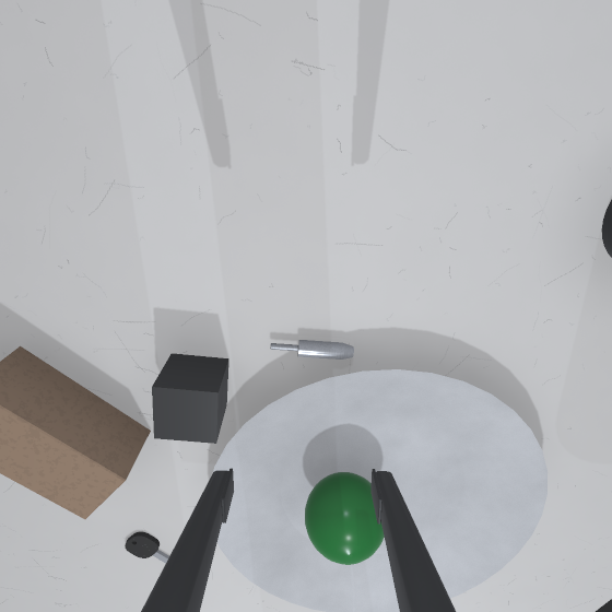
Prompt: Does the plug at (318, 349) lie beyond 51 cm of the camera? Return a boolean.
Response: False

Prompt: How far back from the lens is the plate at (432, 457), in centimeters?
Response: 29.6

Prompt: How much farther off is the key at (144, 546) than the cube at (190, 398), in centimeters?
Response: 10.0

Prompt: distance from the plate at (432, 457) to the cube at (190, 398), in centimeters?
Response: 18.1

